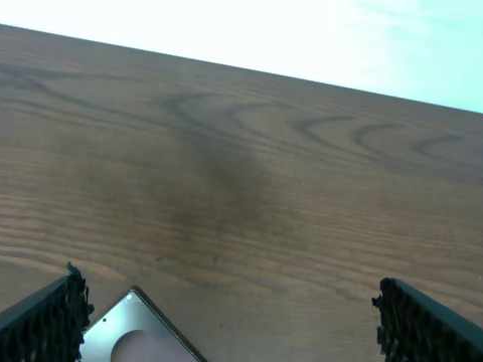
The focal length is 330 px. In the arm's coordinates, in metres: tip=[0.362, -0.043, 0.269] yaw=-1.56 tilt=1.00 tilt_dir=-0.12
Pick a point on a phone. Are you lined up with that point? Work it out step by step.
Phone: at (133, 336)
Where the gripper would land, going straight down: (187, 349)
Gap right in the picture ≈ -0.053 m
Gap up in the picture ≈ 0.010 m
Picture right, in the arm's axes = (cos(yaw), sin(yaw)) = (cos(-1.56), sin(-1.56)) = (0.011, -1.000)
Picture up, in the arm's axes = (-sin(yaw), cos(yaw)) = (1.000, 0.011)
Move = gap right · picture right + gap up · picture up = -0.053 · (0.011, -1.000) + 0.010 · (1.000, 0.011) = (0.009, 0.053) m
Goal = tip + move = (0.362, -0.043) + (0.009, 0.053) = (0.371, 0.010) m
Length of the move = √(0.009² + 0.053²) = 0.054 m
Lined up (within 0.02 m)? 0.054 ≥ 0.02, so no
